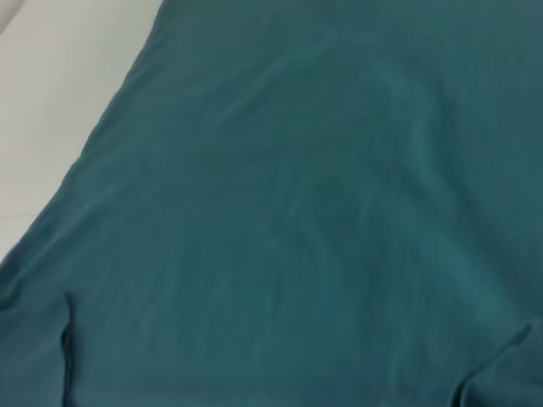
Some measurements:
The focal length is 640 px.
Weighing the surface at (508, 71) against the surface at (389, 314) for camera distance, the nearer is the surface at (389, 314).
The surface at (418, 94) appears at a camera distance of 0.438 m.
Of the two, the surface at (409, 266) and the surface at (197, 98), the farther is the surface at (197, 98).
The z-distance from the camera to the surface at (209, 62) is 0.608 m.
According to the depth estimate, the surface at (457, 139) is 0.394 m from the camera.
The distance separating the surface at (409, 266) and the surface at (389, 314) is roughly 0.030 m.
